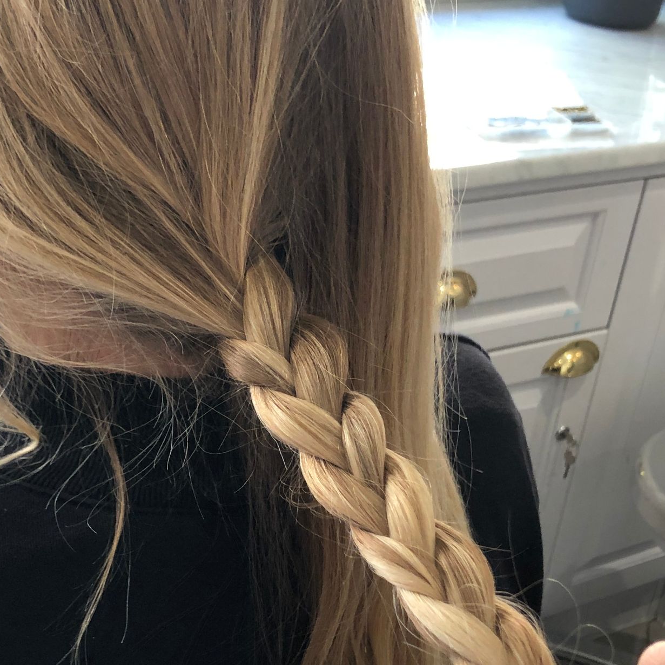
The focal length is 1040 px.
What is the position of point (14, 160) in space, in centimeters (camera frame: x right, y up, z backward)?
(-16, 9, -51)

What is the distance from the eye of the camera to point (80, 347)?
23.4 inches

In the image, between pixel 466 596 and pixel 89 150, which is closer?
pixel 466 596

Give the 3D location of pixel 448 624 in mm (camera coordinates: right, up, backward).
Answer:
(44, -112, -395)

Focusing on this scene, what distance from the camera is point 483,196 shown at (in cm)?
124

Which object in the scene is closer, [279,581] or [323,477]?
[323,477]

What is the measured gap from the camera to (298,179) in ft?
1.99

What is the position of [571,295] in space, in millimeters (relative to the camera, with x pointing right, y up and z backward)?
(318, 48, -1422)

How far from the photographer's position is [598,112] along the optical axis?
4.67 ft

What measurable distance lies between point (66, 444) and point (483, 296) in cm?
83

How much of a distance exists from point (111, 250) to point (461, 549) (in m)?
0.23

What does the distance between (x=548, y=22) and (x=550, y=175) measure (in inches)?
26.3

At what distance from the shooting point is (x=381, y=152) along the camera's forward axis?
0.61 m

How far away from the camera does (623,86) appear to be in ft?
5.07

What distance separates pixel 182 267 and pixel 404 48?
188mm

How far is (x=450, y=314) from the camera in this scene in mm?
1299

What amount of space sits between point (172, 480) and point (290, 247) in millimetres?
150

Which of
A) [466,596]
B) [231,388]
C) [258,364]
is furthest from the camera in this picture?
[231,388]

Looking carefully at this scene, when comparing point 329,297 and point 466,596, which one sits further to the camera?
point 329,297

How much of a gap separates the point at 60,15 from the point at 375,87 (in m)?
0.19

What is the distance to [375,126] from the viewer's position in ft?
2.00

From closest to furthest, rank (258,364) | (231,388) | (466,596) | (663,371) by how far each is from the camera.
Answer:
1. (466,596)
2. (258,364)
3. (231,388)
4. (663,371)

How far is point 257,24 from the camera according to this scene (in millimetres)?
533
